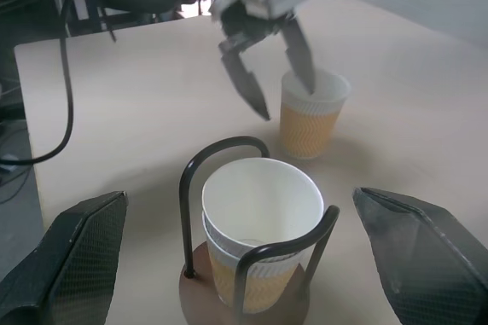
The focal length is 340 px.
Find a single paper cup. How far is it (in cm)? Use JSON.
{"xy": [310, 113], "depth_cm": 34.9}
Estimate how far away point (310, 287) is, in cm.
27.8
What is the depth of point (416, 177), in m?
0.379
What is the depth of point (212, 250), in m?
0.220
